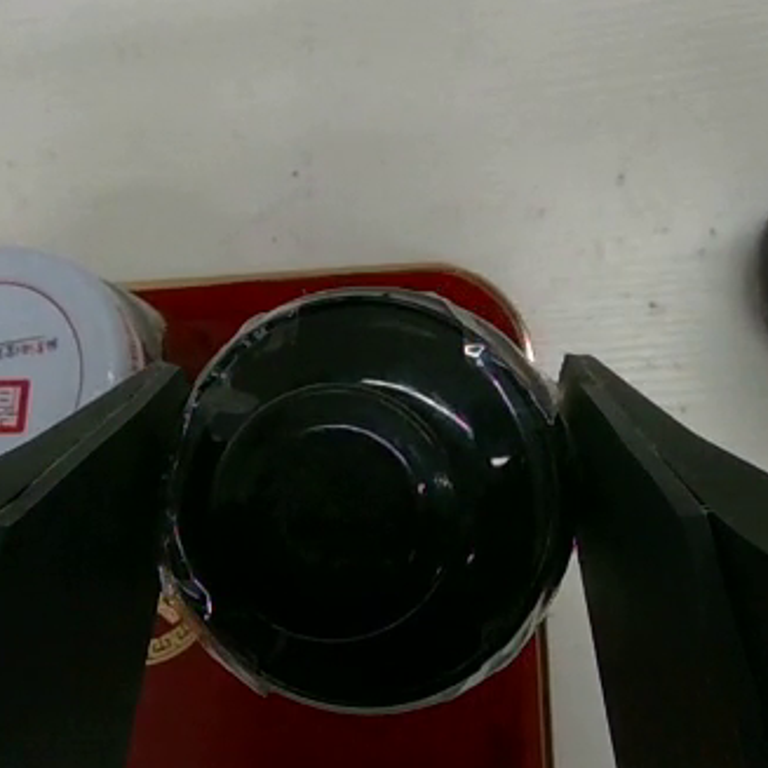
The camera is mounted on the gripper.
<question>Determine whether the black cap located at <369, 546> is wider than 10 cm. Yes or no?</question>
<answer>No</answer>
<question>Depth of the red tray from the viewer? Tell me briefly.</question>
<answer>Approximately 25.6 cm.</answer>
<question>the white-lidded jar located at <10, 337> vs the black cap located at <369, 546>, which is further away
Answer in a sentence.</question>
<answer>That's the white-lidded jar.</answer>
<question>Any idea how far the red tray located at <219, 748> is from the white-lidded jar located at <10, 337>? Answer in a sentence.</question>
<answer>My estimate is 13.8 cm.</answer>
